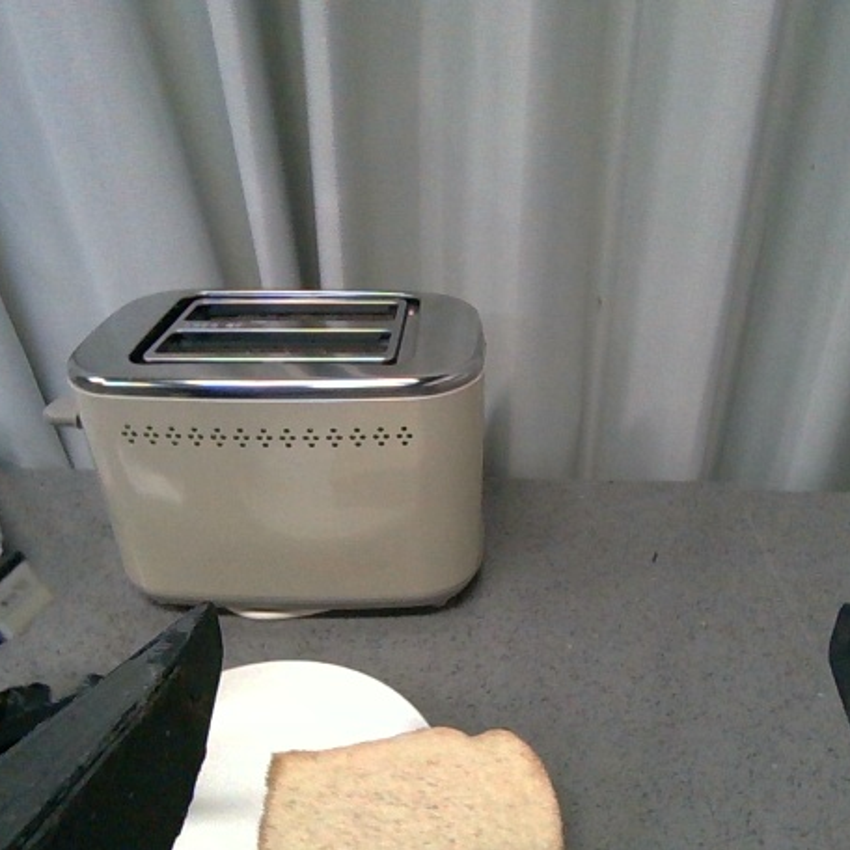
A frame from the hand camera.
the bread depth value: 357 mm
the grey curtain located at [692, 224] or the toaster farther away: the grey curtain
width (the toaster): 240 mm
